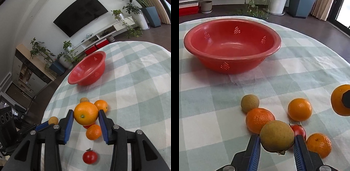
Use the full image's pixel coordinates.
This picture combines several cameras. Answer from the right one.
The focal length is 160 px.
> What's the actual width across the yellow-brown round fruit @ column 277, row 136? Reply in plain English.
For the yellow-brown round fruit @ column 277, row 136, the width is 27 millimetres.
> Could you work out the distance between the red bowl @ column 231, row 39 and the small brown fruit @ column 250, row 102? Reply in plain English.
Measured in 3D, the distance from the red bowl @ column 231, row 39 to the small brown fruit @ column 250, row 102 is 218 millimetres.
